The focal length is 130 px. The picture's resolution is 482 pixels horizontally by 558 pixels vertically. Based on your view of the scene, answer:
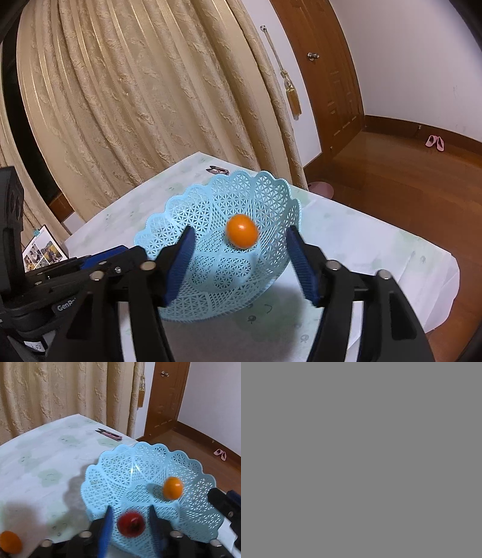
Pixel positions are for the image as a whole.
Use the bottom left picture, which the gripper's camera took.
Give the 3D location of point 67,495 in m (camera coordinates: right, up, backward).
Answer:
(-0.097, -0.062, -0.220)

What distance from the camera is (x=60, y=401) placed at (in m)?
0.671

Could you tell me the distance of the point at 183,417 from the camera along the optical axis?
2.157 meters

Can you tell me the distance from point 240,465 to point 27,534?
2671mm

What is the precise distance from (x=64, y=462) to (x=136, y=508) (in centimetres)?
19.4

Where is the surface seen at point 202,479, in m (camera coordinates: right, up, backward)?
(0.149, -0.032, -0.208)

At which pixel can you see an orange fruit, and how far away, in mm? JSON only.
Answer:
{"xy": [173, 487], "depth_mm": 202}

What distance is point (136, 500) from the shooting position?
215 mm

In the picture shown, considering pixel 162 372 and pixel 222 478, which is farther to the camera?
pixel 222 478

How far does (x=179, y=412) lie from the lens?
217.0cm

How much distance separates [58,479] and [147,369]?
1.283 m

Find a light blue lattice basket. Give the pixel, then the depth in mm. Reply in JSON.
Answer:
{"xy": [110, 470], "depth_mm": 232}

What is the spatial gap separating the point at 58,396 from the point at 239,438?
2435mm

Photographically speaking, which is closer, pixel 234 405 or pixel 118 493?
pixel 118 493

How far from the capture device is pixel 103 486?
21.0 centimetres

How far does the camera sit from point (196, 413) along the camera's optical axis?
6.352 feet

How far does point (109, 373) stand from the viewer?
743mm

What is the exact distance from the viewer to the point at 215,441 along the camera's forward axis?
187.1cm

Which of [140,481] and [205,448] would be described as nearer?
[140,481]

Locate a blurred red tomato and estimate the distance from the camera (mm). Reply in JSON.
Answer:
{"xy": [131, 525], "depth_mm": 108}
